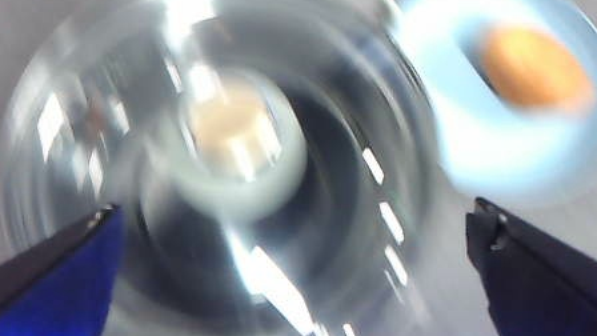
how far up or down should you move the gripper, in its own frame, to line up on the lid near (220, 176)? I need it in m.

0.068m down.

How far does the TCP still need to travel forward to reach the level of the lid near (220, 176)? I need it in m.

0.149m.

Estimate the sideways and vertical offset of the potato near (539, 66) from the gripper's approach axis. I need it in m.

0.184m to the right / 0.068m down.

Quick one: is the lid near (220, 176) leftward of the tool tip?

Yes.

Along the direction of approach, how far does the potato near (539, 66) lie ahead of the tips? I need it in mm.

328mm.

